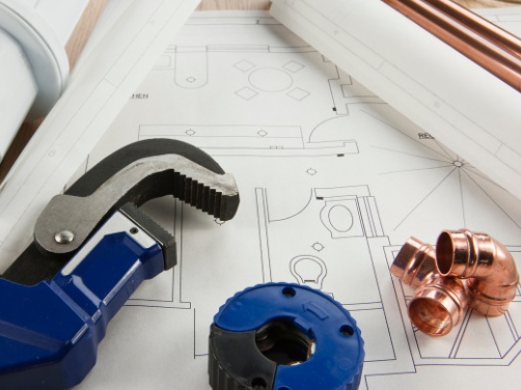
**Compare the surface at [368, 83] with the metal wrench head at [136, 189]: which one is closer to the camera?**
metal wrench head at [136, 189]

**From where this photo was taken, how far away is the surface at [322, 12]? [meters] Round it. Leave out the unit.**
0.49

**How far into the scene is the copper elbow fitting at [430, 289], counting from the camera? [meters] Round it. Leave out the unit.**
0.37

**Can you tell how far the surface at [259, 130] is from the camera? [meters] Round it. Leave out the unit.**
0.45

